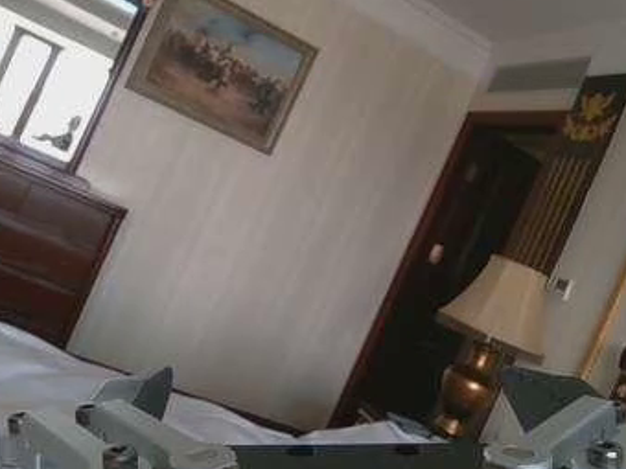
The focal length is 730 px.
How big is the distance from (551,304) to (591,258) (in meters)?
0.243

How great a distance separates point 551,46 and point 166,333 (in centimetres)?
238.6

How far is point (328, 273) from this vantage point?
3.918 metres

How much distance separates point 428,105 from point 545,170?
0.934 m

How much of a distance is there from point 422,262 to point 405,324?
1.150 ft

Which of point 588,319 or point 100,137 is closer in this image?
point 588,319

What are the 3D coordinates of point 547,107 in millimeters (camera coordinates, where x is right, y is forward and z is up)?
(1115, 3450, 602)

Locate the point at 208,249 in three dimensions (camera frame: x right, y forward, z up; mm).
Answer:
(-522, 3671, -76)

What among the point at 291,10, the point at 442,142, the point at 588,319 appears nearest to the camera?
the point at 588,319

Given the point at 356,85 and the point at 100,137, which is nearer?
the point at 100,137

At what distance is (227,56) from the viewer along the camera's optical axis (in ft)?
11.634

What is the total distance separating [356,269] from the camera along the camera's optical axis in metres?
3.971

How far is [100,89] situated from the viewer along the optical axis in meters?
3.333

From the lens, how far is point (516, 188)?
149.91 inches

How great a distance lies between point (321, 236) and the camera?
12.700ft

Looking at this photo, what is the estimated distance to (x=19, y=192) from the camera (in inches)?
113.76

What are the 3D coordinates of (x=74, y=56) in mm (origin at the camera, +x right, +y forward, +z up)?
(-1084, 3272, 813)

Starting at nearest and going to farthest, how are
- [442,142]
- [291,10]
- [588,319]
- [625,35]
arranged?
[588,319] < [625,35] < [291,10] < [442,142]

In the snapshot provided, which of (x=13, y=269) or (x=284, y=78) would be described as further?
(x=284, y=78)

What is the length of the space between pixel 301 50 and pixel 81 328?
1753 mm

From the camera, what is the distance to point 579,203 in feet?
9.832

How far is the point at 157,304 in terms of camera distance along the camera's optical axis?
11.877ft

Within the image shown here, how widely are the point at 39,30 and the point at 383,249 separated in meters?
2.061
